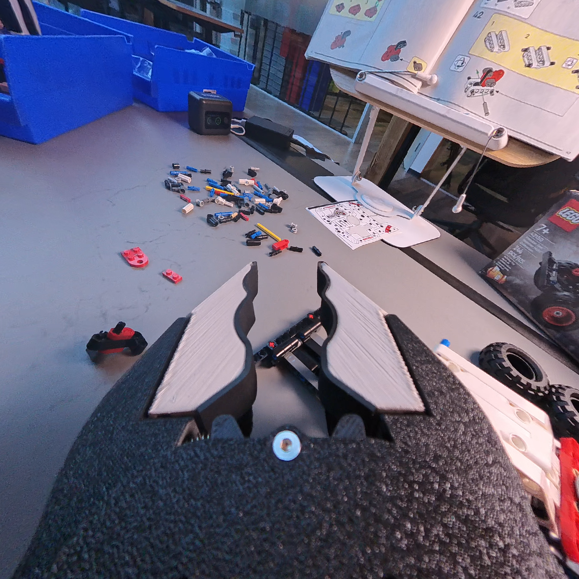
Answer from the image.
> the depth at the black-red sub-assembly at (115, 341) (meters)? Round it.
approximately 0.16 meters
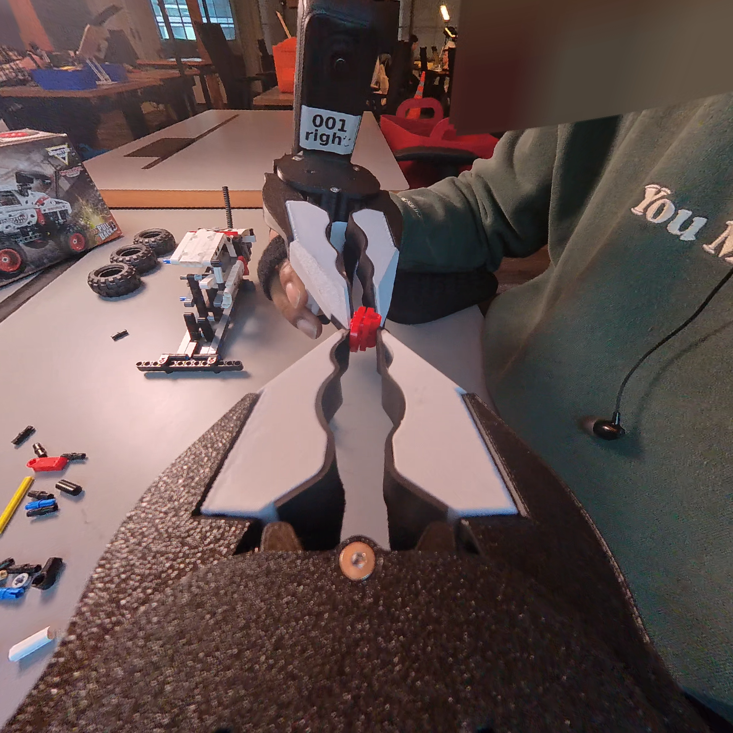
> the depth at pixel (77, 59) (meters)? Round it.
approximately 2.27 meters
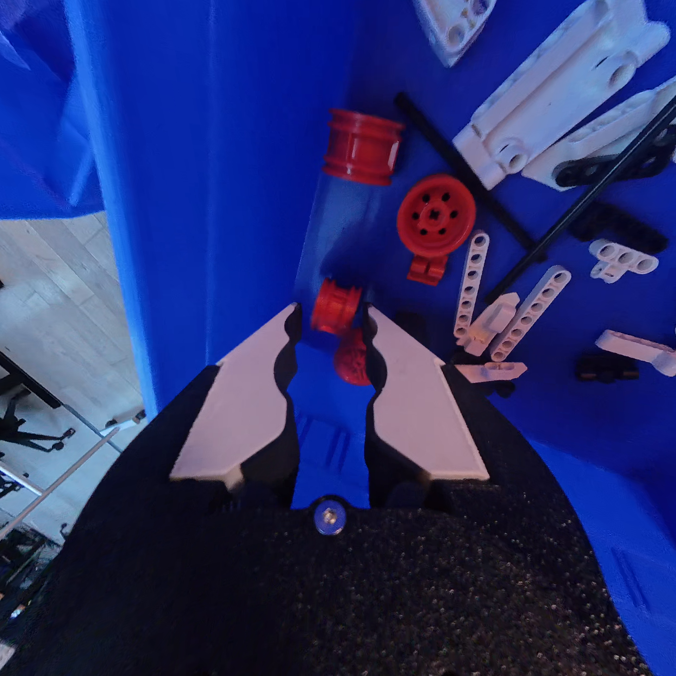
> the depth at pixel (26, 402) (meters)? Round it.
approximately 1.87 meters
